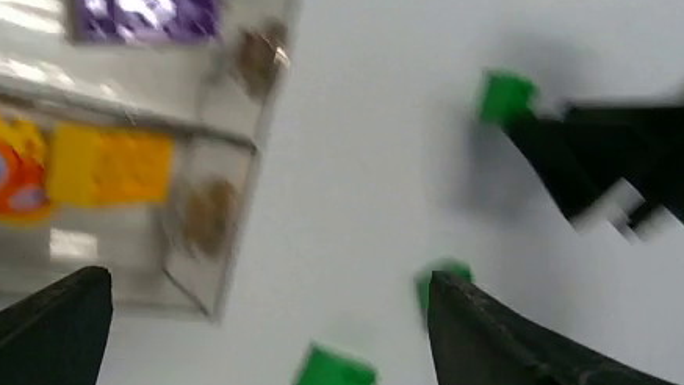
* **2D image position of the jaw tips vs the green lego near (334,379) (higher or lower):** higher
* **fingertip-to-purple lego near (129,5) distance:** 6.8 inches
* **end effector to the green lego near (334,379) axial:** 3.2 inches
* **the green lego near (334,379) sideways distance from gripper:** 1.3 inches right
